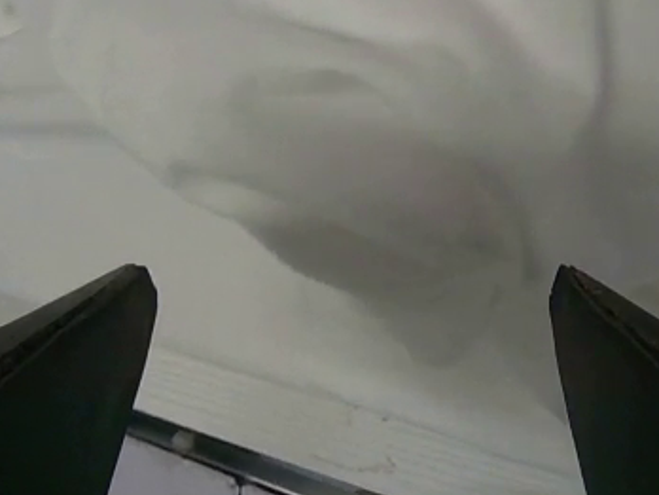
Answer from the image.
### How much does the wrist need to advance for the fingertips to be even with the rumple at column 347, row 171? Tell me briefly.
Around 6.6 cm to go.

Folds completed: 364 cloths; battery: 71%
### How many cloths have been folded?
364 cloths

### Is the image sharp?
No, it's soft and blurry.

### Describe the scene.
A pale, crumpled cloth fills most of the view, with soft folds and shadows across it. Below it is a whitish strip with a dark edge running at a slant. Two dark gripper fingers reach in from the left and right.

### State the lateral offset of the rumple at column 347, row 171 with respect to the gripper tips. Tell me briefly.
Roughly 0.5 cm to the left.

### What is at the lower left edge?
It is a dark gripper finger.

